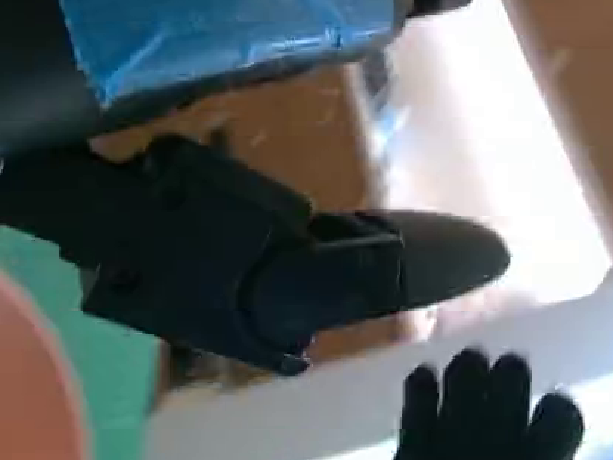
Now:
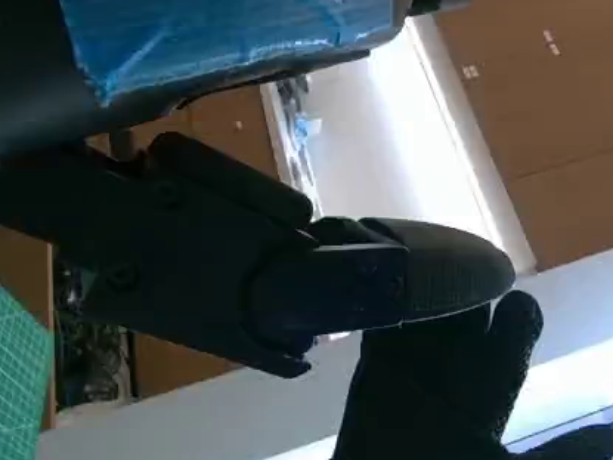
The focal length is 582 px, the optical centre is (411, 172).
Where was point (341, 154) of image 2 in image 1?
[423, 151]
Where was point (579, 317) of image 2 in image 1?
out of view
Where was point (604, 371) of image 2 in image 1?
out of view
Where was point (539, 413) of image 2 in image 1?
out of view
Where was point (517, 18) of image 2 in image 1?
[604, 9]
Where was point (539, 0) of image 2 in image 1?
out of view
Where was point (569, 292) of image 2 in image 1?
out of view
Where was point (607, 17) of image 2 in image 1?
out of view
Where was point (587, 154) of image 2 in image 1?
out of view
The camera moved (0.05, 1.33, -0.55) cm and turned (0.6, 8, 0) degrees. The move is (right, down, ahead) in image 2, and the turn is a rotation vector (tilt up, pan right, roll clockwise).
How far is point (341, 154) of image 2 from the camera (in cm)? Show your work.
Match in image 1: (423, 151)
Lens distortion: small
With the camera's turn undone = (423, 151) rotated by (-0.6, -8, 0) degrees = (341, 157)
Parallax in y = 157 - 154 = 3 px, too small to triangulate
Estimated depth: about 228.8 cm
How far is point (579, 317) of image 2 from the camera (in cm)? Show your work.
Match in image 1: out of view, so can't triangulate
Estimated depth: about 97.9 cm
